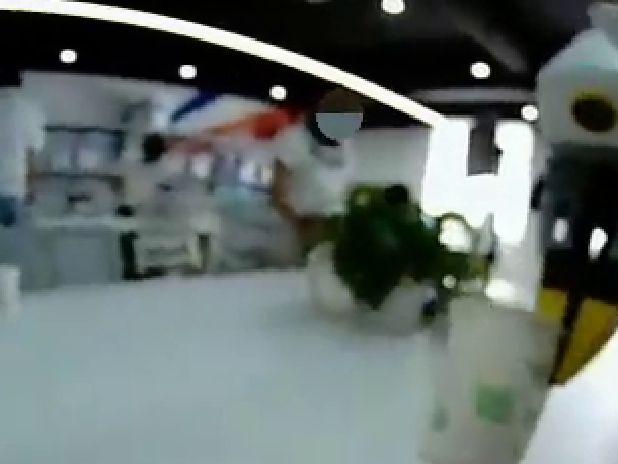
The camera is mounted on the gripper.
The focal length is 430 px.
The depth of the surface at (410, 3) is 3.3 metres.
Checking the surface at (400, 347) against the surface at (213, 175), the farther from the camera turns out to be the surface at (213, 175).
Along the camera's viewing axis, the surface at (288, 86) is 6.0 metres out.
The scene depth at the surface at (458, 349) is 0.2 metres.
In camera coordinates, the surface at (132, 122) has a depth of 5.0 metres.
The surface at (276, 51) lies at roughly 4.1 metres from the camera.
Straight-line distance, the surface at (458, 349) to the surface at (132, 122): 5.5 metres.
